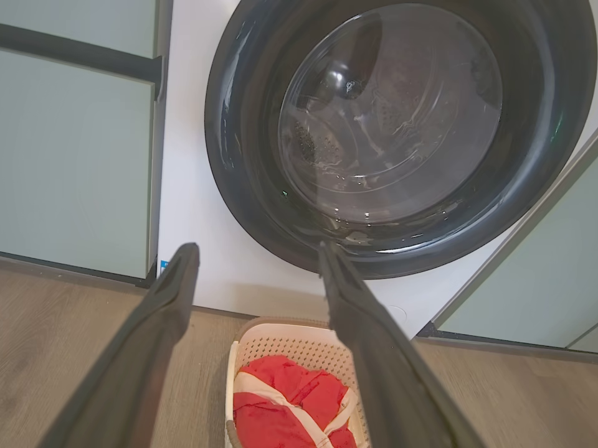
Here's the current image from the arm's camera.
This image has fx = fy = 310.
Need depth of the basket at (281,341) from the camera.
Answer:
Approximately 58.3 centimetres.
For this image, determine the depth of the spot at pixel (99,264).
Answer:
About 57.5 centimetres.
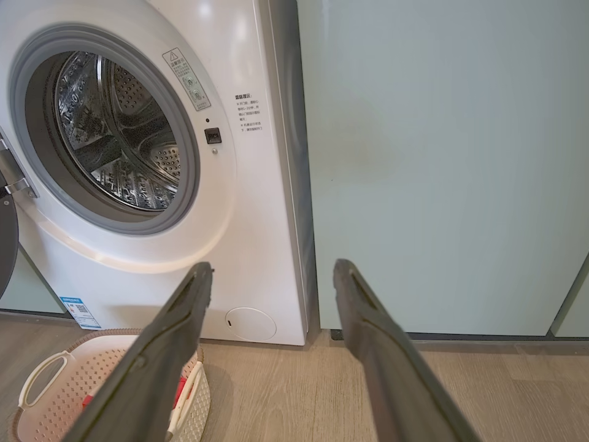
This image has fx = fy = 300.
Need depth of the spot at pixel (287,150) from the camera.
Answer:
Approximately 43.1 centimetres.
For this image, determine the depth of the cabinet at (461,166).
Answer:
About 41.9 centimetres.
